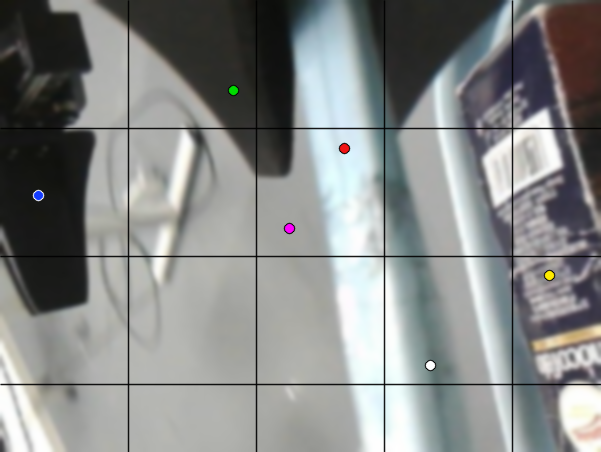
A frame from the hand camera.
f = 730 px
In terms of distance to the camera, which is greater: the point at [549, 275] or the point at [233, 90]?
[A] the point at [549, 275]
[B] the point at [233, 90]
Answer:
[A] the point at [549, 275]
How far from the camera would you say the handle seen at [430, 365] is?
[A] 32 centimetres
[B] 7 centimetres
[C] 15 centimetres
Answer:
[B] 7 centimetres
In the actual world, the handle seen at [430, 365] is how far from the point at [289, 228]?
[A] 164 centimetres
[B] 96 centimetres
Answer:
[A] 164 centimetres
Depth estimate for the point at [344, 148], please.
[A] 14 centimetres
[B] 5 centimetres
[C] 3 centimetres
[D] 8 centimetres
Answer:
[D] 8 centimetres
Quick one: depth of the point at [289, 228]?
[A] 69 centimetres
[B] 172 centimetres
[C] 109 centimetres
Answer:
[B] 172 centimetres
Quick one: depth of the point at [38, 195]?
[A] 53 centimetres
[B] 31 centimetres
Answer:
[B] 31 centimetres
